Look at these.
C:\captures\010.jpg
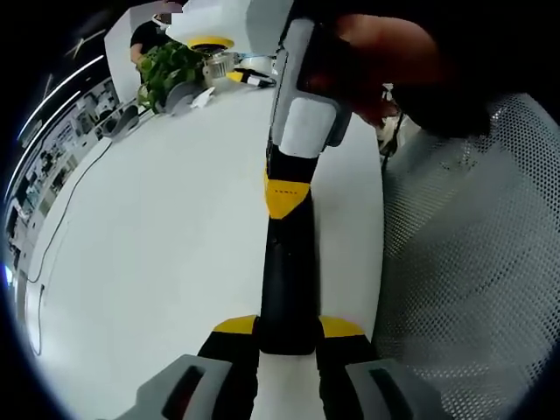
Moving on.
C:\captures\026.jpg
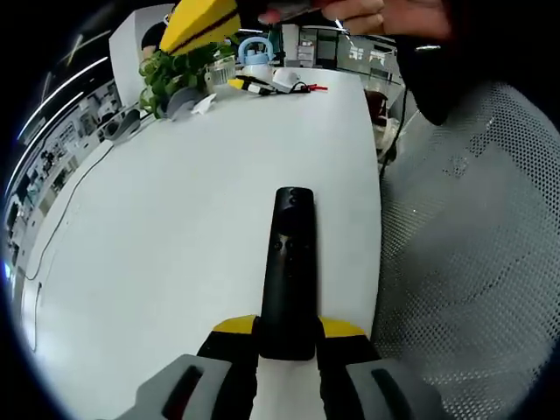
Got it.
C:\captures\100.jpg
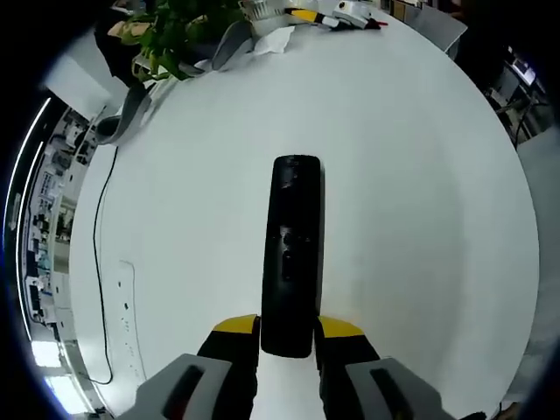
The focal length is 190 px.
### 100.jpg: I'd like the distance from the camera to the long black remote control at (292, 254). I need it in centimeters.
11.2

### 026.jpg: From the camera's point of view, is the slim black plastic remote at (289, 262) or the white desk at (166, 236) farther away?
white desk

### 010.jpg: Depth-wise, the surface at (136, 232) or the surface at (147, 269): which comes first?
surface at (147, 269)

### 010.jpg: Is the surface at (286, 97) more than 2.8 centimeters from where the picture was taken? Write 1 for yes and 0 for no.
1

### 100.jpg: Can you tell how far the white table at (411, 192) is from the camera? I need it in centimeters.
12.6

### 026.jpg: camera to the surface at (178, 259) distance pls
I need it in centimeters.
14.4

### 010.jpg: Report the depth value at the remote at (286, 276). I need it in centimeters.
12.8

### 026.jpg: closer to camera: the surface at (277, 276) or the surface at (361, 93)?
surface at (277, 276)

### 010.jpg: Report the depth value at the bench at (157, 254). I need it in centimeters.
14.4

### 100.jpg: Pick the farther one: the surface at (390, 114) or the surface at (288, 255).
surface at (390, 114)

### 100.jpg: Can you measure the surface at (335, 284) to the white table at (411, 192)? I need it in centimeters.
9.6

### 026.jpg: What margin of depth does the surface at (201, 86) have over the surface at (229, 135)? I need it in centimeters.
11.3

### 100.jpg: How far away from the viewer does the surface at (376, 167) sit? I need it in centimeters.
13.6

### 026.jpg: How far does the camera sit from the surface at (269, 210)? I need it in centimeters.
17.4

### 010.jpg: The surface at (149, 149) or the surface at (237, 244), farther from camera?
surface at (149, 149)

